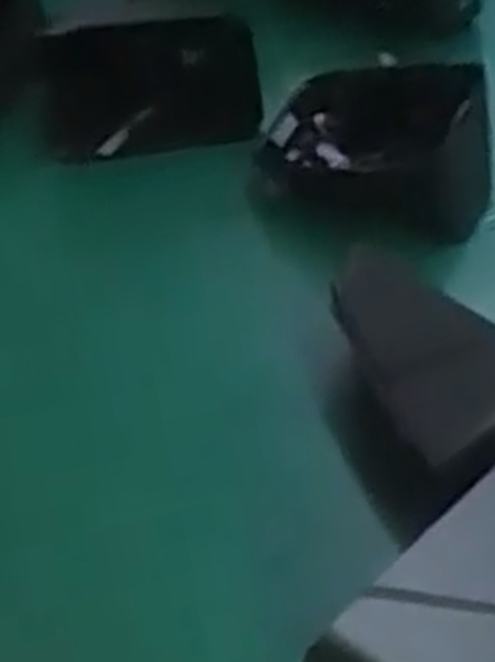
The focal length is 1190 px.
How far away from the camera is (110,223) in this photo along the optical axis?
380mm

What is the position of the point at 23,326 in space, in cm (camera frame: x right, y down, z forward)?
(-6.9, -0.1, 37.8)

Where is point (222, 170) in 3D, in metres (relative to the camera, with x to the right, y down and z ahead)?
(-0.007, -0.050, 0.373)

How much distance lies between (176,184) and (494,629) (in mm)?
184

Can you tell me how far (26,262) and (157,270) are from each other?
0.041 metres

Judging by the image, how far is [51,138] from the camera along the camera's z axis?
1.290ft

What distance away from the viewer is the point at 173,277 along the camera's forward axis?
14.79 inches

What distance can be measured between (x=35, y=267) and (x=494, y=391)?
0.163 m

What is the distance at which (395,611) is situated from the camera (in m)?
0.250

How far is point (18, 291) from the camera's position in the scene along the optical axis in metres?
0.379

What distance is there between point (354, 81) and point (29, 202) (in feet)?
0.359

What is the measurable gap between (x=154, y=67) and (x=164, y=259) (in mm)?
63

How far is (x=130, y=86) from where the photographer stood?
390mm

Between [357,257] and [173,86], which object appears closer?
[357,257]

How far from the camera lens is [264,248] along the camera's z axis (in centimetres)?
36.9

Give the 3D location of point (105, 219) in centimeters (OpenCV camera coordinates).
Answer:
(-4.4, -3.5, 38.0)

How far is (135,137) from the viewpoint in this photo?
1.282 ft

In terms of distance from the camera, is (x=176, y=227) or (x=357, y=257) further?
(x=176, y=227)

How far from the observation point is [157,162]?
38.3cm
